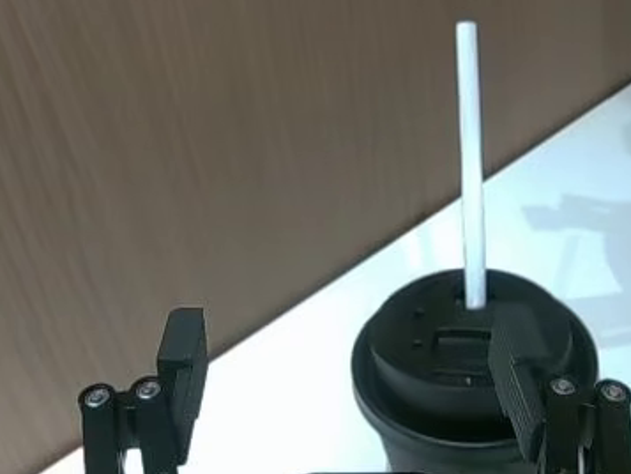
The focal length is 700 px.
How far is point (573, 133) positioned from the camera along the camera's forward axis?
595 millimetres

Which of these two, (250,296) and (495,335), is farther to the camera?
(250,296)

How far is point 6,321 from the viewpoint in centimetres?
34.3

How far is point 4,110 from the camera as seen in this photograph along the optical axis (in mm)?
307

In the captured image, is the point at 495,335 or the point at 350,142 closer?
the point at 495,335

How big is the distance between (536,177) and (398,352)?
341 mm

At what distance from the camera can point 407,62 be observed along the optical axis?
45.8cm

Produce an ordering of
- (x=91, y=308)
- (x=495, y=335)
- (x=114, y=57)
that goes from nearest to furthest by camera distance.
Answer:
1. (x=495, y=335)
2. (x=114, y=57)
3. (x=91, y=308)

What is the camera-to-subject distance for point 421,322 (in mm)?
260

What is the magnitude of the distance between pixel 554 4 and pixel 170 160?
34.9 centimetres

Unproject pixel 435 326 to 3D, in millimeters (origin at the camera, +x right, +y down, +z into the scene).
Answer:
(44, 32, 257)

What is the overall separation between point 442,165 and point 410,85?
3.04 inches

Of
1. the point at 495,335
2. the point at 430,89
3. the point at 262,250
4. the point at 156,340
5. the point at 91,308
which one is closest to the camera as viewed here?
the point at 495,335

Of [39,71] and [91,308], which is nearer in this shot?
[39,71]

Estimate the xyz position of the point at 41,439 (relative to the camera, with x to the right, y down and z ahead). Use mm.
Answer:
(-146, 108, 380)

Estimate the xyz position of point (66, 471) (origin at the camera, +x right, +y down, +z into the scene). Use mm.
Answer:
(-132, 124, 379)

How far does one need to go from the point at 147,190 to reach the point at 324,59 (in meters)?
0.133

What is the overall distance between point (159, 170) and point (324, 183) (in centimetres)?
11.9

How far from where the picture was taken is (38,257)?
1.121 feet

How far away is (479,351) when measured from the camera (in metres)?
0.244

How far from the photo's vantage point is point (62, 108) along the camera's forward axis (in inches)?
12.75

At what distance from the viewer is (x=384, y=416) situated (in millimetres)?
242

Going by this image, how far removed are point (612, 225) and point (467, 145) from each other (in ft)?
0.838
